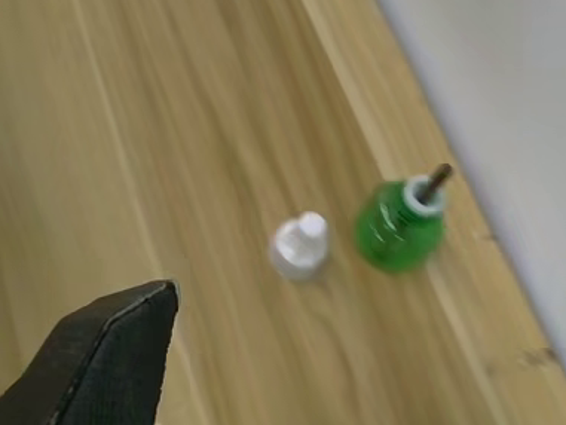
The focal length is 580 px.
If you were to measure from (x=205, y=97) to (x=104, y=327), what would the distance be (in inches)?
10.06

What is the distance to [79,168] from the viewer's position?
0.286m

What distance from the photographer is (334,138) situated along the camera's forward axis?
328mm

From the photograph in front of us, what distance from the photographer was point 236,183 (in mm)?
301

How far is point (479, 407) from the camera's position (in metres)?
0.279

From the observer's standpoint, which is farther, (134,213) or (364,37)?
(364,37)

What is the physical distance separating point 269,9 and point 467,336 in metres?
0.224

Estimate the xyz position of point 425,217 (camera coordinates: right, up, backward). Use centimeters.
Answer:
(7.0, -0.3, -28.0)

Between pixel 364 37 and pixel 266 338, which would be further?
pixel 364 37

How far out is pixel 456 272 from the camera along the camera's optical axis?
30.8 cm

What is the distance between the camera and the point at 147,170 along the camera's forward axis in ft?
0.963

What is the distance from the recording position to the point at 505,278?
0.316 metres

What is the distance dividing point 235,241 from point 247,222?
1.2 cm

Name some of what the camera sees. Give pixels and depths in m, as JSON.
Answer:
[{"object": "green bottle", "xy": [398, 222], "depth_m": 0.288}]

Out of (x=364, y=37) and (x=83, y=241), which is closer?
(x=83, y=241)

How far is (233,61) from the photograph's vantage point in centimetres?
33.6

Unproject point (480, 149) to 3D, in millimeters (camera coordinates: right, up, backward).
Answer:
(123, 39, -354)

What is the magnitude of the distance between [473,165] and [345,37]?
11.3 cm
